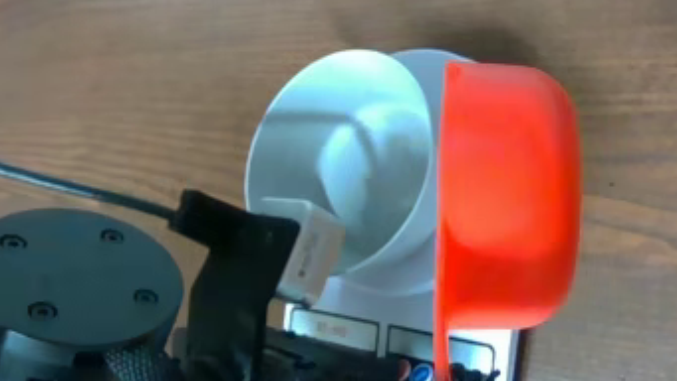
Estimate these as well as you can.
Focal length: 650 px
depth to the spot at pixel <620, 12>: 34.1 cm
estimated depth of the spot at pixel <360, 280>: 35.9 cm
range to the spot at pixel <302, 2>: 50.3 cm
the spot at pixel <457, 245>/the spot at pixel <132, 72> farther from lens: the spot at pixel <132, 72>
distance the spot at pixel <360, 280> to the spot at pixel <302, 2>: 24.3 cm
